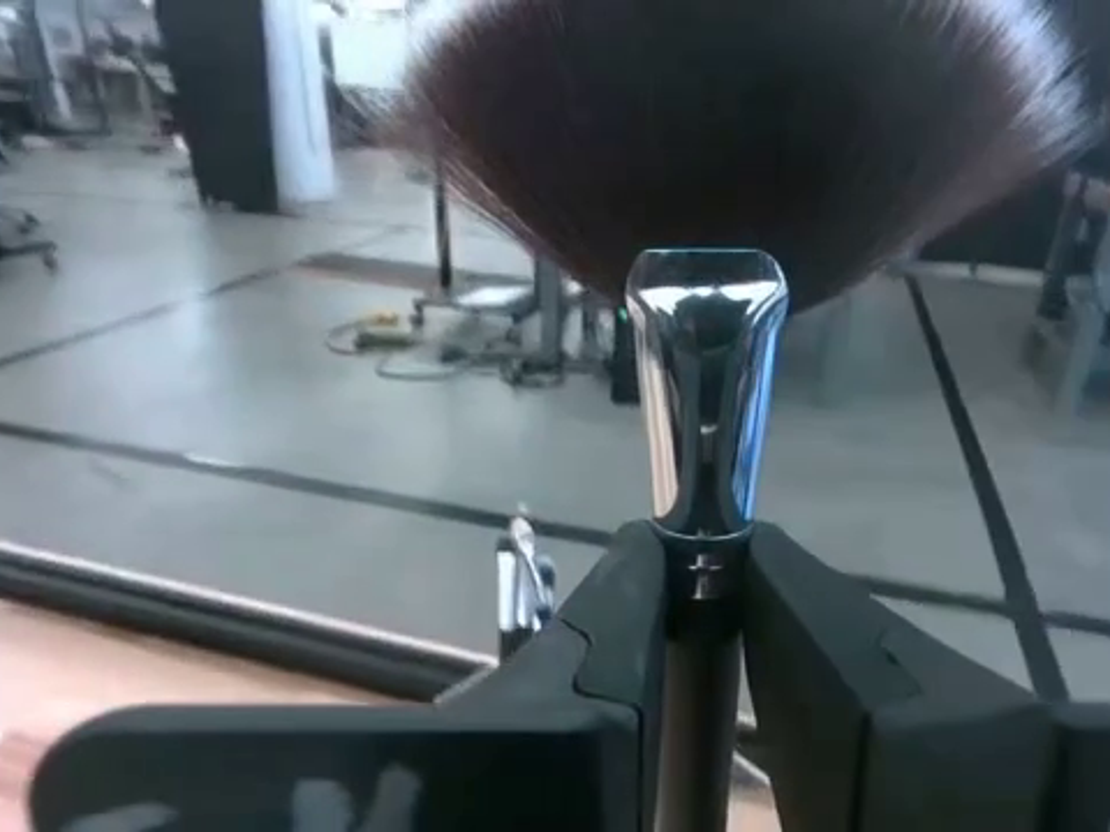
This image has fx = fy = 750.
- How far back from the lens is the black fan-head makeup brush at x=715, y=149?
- 91 millimeters
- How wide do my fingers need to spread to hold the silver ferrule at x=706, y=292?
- 16 millimeters
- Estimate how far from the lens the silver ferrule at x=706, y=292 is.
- 87 millimeters
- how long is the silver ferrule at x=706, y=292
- 35 millimeters
